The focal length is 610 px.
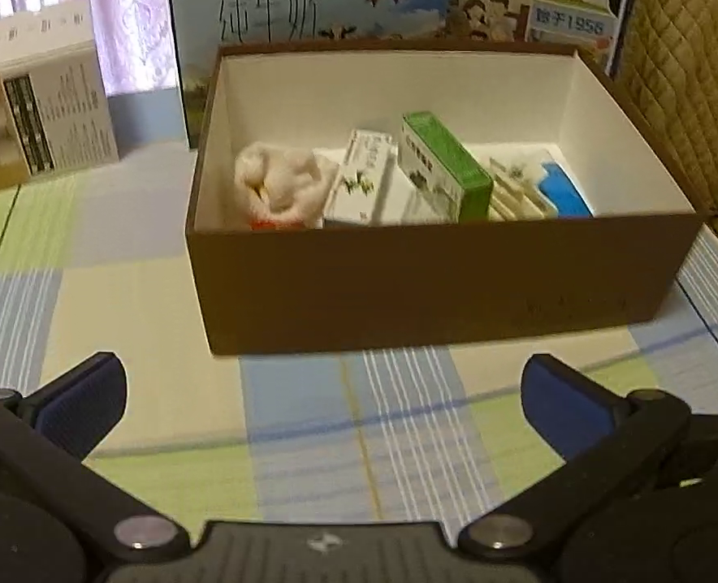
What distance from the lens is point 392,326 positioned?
40.5cm

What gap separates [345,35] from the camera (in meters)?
0.540

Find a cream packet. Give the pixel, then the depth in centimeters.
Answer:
(516,191), 49.1 centimeters

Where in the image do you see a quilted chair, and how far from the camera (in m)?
[707, 61], 0.741 m

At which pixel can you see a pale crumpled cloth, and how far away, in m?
[278,183], 0.475 m

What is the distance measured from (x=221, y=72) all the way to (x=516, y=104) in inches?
11.22

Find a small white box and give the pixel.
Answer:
(17, 101)

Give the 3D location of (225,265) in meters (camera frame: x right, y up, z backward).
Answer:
(-0.078, 0.014, -0.348)

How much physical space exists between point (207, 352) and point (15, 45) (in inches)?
13.34

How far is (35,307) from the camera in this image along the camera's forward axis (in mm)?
432

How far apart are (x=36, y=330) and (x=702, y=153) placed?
951 mm

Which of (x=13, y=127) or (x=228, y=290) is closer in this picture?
(x=228, y=290)

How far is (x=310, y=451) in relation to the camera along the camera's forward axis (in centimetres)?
37.4

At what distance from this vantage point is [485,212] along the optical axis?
48.9 cm

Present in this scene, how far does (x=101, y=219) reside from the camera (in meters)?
0.502

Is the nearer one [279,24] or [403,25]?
[279,24]

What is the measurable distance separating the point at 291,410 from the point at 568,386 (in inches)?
11.66

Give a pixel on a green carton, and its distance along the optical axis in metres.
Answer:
[443,166], 0.480 metres

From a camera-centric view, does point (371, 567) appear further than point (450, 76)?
No

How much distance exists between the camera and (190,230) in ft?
1.075

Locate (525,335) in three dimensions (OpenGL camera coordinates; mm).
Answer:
(121, -34, -433)

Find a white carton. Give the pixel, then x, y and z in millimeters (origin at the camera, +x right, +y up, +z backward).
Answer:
[362,183], at (3, 92, -508)

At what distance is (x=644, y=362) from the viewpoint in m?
0.423
